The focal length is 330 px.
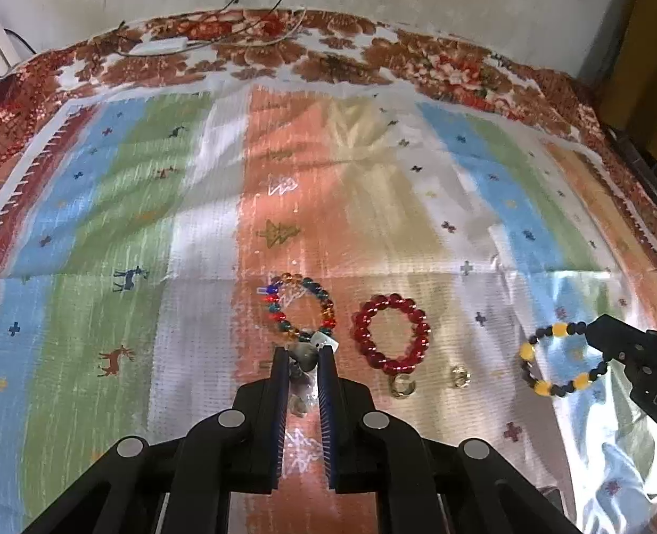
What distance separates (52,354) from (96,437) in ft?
0.295

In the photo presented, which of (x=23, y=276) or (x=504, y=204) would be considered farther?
(x=504, y=204)

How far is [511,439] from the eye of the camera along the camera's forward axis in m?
0.227

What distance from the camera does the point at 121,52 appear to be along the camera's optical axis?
0.554 metres

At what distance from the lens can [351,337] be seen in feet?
0.876

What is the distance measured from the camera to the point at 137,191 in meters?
0.329

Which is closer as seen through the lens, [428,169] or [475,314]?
[475,314]

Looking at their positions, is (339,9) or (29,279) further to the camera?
(339,9)

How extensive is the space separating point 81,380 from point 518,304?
430 mm

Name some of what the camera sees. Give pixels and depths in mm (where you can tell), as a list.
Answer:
- red bead bracelet (390, 335)
- pale shell-and-pearl bracelet (303, 360)
- gold ring (458, 376)
- silver ring (403, 387)
- multicoloured bead bracelet (301, 308)
- striped cloth (111, 273): 260 mm

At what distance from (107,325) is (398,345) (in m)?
0.252

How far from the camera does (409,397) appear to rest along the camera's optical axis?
24.2 centimetres

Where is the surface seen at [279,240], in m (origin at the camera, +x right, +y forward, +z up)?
(-0.047, 0.318, 0.026)

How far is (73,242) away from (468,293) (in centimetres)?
41.9

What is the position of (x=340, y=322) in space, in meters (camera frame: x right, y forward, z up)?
(0.010, 0.274, -0.047)

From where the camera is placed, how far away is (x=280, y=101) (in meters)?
0.486

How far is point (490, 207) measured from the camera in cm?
40.0

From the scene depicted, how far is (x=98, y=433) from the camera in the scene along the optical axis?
0.176 meters
